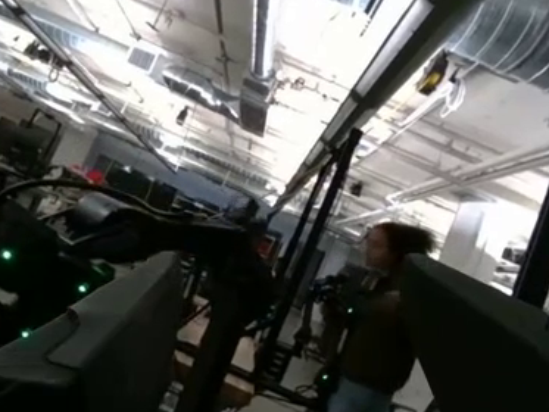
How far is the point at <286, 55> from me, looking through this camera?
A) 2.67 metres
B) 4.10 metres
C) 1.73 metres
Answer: B
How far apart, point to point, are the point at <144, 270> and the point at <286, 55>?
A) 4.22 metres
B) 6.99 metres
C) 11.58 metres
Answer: A
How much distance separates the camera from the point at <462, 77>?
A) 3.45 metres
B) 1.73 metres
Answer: A
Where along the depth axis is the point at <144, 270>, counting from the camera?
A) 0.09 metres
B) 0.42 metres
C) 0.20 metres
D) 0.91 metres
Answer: A
